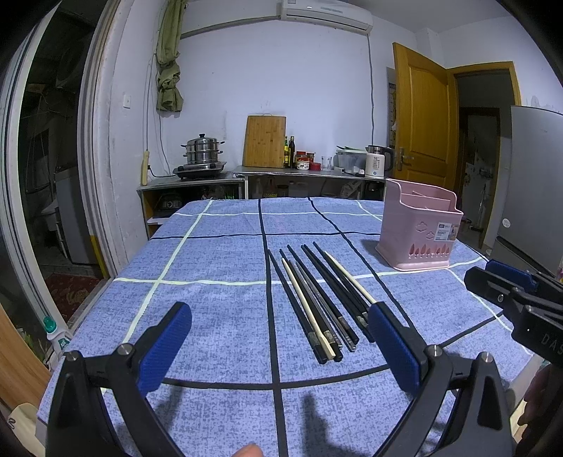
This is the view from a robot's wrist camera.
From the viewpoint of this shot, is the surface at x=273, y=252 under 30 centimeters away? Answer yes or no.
No
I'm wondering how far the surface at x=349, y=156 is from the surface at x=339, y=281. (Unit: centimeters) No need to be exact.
151
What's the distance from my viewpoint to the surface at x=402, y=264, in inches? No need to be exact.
13
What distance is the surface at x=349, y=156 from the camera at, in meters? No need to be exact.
1.54
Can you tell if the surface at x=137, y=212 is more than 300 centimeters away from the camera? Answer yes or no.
No
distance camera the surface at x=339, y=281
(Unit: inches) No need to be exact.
12
